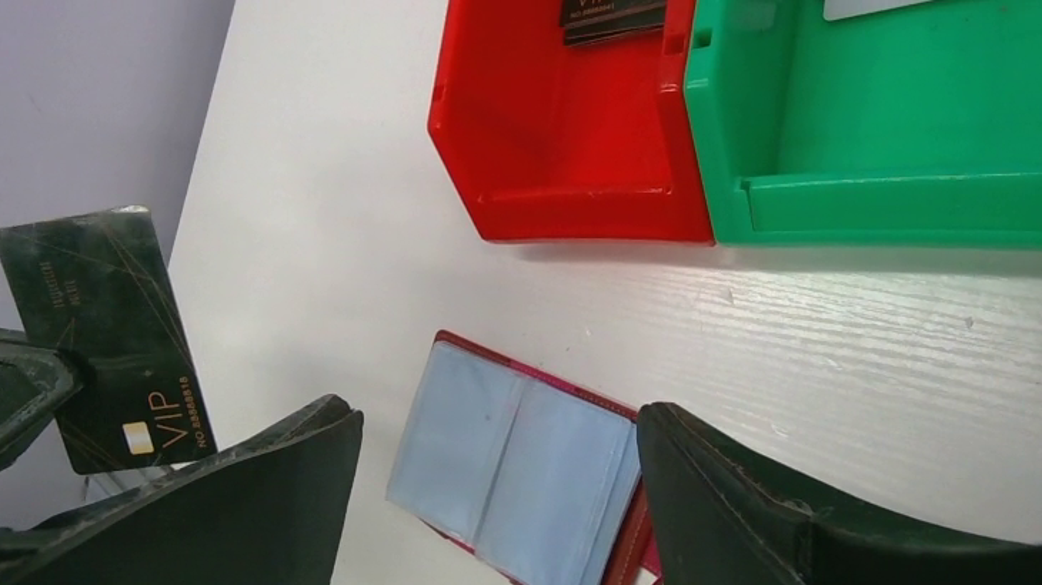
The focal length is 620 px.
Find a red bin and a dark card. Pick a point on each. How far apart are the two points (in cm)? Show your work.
Red bin: at (558, 129), depth: about 32.5 cm
Dark card: at (84, 267), depth: about 19.3 cm
Offset across the image: about 18.4 cm
Depth offset = 32.5 - 19.3 = 13.2 cm
Distance = sqrt(offset across the image^2 + depth offset^2) = sqrt(18.4^2 + 13.2^2) = 22.6 cm
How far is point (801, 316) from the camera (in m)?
0.24
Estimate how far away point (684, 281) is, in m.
0.28
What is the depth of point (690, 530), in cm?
11.0
